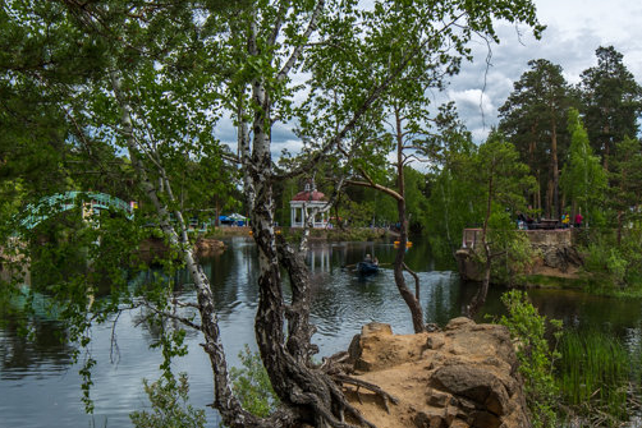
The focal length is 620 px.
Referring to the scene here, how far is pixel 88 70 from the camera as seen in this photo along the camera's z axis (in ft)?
15.8

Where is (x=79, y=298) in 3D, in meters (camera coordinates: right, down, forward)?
(-3.03, 1.11, 8.23)

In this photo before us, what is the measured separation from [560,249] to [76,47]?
39.4m

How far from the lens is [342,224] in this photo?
40.5 ft

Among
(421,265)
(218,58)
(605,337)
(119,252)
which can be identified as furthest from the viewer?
(421,265)

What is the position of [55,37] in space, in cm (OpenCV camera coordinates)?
(-192, -128, 489)

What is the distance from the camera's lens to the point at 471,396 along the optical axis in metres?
9.66

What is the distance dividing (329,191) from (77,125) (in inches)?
183

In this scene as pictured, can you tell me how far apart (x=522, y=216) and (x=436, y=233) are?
37.2ft

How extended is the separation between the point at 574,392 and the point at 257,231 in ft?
35.2

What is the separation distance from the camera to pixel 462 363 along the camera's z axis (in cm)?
1057

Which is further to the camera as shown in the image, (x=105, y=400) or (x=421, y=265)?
(x=421, y=265)

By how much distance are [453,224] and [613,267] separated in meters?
15.8

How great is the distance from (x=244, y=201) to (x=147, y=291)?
1.83 metres

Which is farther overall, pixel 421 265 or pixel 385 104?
pixel 421 265

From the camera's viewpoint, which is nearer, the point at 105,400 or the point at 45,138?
the point at 45,138

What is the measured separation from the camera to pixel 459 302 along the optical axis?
3368 centimetres

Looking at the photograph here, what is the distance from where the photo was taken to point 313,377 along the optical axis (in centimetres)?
906

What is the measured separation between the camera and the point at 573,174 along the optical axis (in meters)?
42.4

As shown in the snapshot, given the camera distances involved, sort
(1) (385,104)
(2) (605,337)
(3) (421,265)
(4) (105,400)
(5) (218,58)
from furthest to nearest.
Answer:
(3) (421,265)
(2) (605,337)
(4) (105,400)
(1) (385,104)
(5) (218,58)

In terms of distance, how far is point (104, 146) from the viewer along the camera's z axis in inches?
334

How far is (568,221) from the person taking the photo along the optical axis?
46.3 metres

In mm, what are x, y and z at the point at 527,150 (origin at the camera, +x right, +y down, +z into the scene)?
(19215, -5742, 56242)
